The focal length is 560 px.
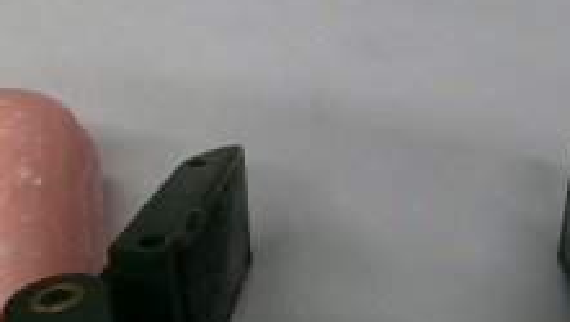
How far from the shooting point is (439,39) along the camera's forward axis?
0.13 metres

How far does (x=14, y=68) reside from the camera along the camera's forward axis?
13.9 centimetres

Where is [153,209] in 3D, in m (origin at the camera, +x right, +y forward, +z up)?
(-0.017, 0.076, -0.006)

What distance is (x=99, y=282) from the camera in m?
0.07

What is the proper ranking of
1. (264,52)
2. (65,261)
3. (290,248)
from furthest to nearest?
(264,52) → (290,248) → (65,261)

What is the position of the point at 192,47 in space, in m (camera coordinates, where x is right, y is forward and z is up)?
(-0.021, 0.136, 0.027)

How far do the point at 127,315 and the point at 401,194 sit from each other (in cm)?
6.2

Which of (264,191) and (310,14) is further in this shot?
(310,14)

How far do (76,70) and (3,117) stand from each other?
45mm

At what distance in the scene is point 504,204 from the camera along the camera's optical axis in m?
0.11

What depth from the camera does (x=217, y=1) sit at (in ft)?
0.47

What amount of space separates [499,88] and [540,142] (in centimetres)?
1.6

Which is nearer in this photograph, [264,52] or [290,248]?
[290,248]

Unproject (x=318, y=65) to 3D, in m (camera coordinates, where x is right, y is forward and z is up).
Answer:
(0.008, 0.129, 0.022)

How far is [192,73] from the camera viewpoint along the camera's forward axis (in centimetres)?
13.2

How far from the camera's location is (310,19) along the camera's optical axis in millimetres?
137

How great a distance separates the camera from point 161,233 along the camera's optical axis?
6.9 centimetres

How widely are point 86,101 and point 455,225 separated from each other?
85 mm

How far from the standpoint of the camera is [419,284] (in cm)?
10.2

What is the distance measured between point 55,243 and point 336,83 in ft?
0.22

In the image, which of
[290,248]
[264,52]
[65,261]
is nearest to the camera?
[65,261]

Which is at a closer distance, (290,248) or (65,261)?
(65,261)

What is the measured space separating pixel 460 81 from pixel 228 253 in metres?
0.07
